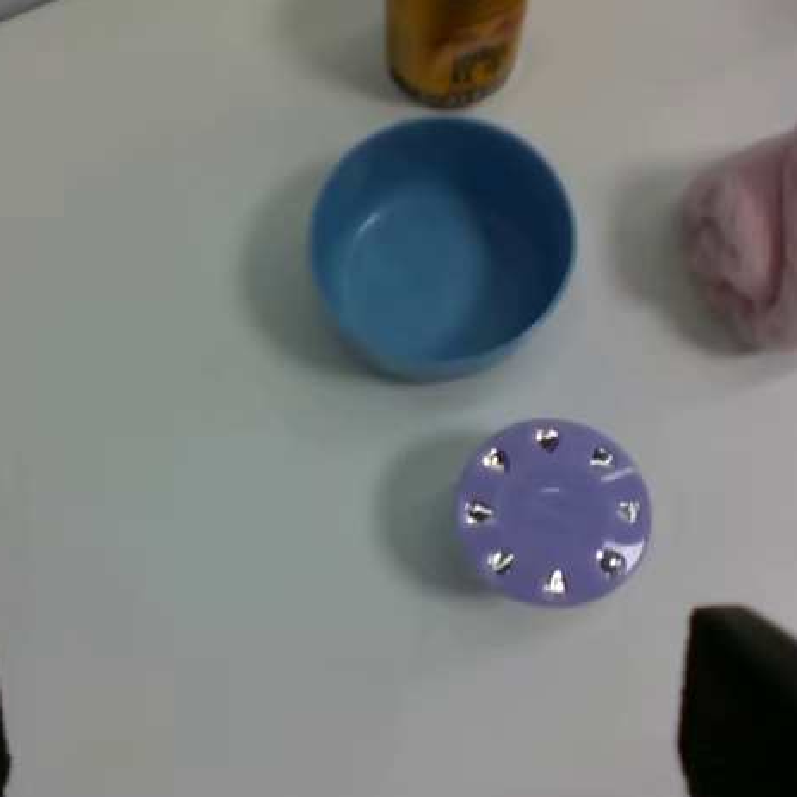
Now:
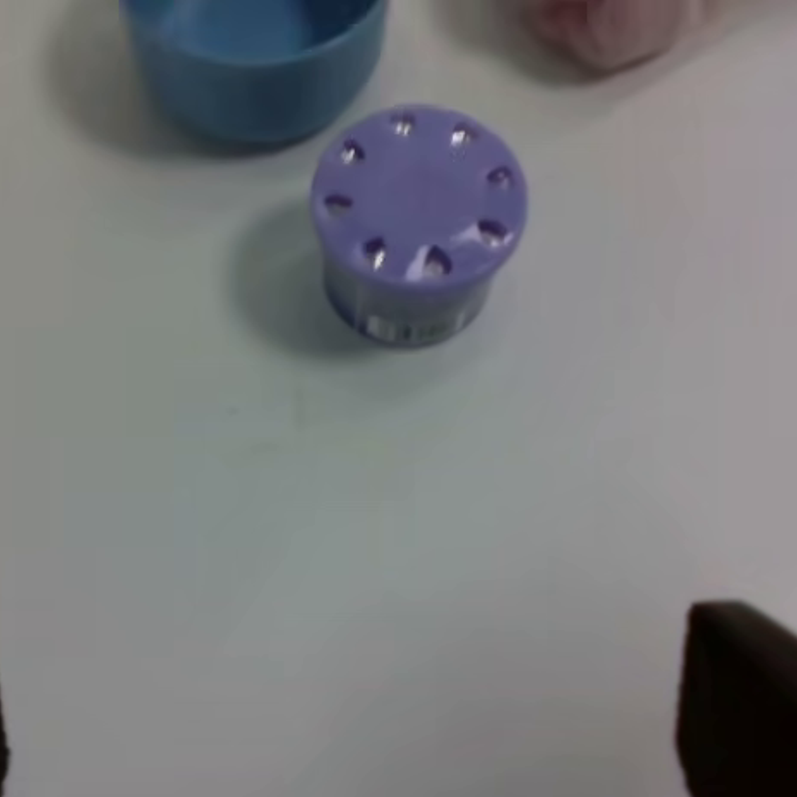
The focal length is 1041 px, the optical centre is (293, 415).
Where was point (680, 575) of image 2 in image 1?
out of view
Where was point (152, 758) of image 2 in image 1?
out of view
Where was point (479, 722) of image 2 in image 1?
out of view
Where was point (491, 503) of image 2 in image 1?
out of view
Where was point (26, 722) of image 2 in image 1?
out of view
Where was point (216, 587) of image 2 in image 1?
out of view
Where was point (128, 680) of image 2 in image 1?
out of view
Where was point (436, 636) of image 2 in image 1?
out of view
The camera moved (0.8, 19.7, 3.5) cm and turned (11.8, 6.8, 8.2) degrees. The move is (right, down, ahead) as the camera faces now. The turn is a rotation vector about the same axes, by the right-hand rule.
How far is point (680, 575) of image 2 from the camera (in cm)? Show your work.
In image 1: out of view, so can't triangulate
Depth by eye ≈ 32.1 cm
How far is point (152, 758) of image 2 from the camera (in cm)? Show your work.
In image 1: out of view, so can't triangulate
Depth by eye ≈ 29.9 cm
